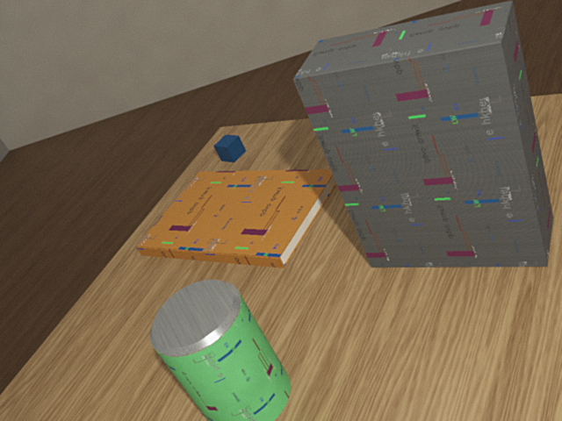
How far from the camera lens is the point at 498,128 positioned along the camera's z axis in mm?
459

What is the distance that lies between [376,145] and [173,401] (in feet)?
0.932

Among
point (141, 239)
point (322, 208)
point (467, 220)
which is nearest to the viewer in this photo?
point (467, 220)

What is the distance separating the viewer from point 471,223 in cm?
52.6

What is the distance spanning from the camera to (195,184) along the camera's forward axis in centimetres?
83.3

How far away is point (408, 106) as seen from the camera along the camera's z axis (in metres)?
0.474

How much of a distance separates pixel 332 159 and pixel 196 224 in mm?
270

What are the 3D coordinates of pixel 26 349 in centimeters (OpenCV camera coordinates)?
(-88.5, 48.4, 225.9)

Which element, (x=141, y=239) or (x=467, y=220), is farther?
(x=141, y=239)

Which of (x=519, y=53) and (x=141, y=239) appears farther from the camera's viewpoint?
(x=141, y=239)

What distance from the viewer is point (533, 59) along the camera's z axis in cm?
247.2

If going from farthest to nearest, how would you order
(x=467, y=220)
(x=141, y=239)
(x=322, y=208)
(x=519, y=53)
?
1. (x=141, y=239)
2. (x=322, y=208)
3. (x=467, y=220)
4. (x=519, y=53)

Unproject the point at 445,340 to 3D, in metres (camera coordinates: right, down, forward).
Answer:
(0.129, 0.102, 0.510)

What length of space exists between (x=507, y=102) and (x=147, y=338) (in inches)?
16.13

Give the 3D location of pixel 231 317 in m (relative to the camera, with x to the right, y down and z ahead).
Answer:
(-0.035, 0.076, 0.460)

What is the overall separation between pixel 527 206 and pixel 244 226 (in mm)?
318

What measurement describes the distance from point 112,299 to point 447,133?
1.410 ft

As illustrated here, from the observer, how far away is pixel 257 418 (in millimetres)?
498

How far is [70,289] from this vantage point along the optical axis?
2.452 meters

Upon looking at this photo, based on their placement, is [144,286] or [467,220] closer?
[467,220]

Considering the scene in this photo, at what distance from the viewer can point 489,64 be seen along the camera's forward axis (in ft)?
1.408

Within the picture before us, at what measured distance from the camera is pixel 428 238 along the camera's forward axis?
555mm

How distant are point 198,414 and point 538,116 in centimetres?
46.3
